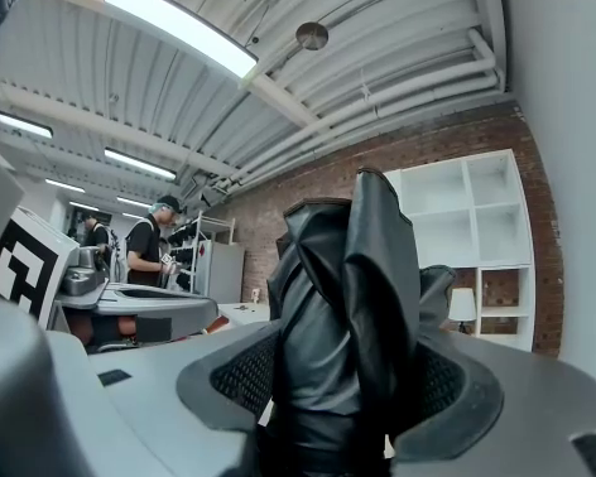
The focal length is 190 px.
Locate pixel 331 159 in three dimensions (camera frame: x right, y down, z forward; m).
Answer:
(0.344, -0.864, 1.968)

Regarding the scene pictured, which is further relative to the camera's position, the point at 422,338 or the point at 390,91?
the point at 390,91

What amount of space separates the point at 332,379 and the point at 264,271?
2545mm

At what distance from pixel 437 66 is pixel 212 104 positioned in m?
2.247

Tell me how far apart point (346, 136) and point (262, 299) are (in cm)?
217.4

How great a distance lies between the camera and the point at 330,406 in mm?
77

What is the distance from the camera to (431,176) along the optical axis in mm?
1018

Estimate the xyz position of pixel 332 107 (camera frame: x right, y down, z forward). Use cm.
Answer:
(31.2, -136.3, 173.0)

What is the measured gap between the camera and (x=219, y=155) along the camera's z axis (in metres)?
2.948

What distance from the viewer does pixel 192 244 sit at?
3053 mm

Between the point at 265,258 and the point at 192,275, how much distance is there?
1.258 m

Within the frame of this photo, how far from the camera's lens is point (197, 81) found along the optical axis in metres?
1.545

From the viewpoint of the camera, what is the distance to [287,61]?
1.291 metres

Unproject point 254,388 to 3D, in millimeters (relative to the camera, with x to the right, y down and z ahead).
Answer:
(-24, 72, 81)

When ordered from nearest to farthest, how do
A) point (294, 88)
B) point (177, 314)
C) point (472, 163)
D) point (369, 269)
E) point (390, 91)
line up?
point (369, 269) → point (177, 314) → point (472, 163) → point (390, 91) → point (294, 88)

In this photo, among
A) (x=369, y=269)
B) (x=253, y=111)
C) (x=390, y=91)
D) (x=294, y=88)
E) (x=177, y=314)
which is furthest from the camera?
(x=253, y=111)

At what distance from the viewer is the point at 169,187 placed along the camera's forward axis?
4344 millimetres

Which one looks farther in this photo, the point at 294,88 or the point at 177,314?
the point at 294,88

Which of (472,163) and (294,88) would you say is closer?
(472,163)

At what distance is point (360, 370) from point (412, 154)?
5.569 ft

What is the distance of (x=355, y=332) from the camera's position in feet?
0.243

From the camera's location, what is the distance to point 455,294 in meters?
0.802

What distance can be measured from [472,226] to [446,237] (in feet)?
0.914
